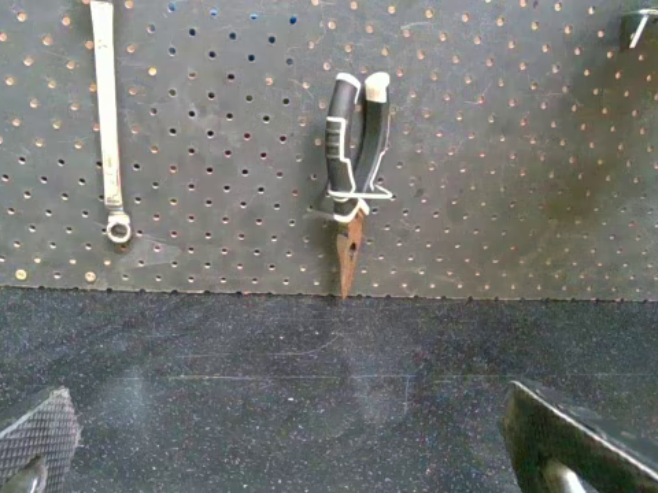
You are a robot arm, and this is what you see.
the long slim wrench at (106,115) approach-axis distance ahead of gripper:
23 cm
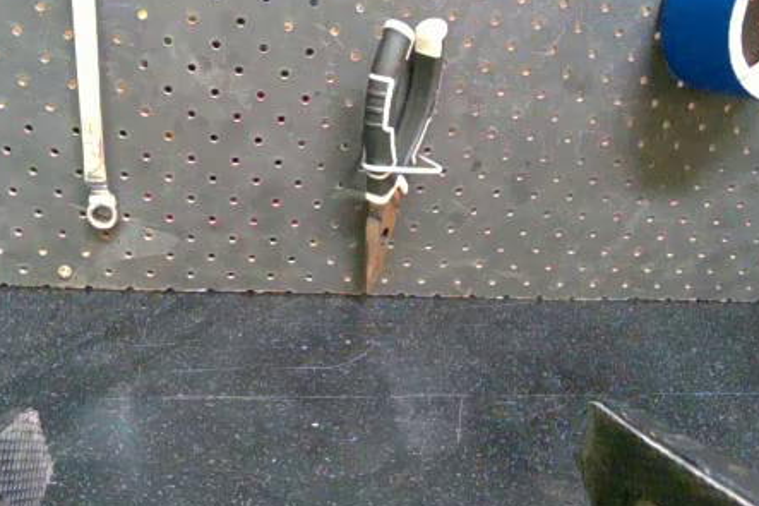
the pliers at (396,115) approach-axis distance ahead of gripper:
25 cm
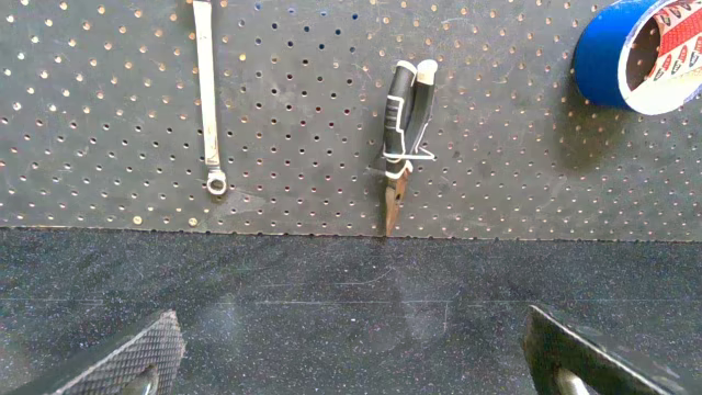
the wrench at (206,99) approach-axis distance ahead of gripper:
23 cm
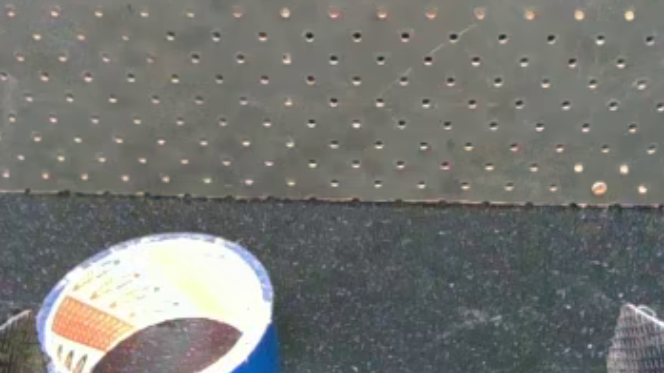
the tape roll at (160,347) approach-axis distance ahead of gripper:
13 cm
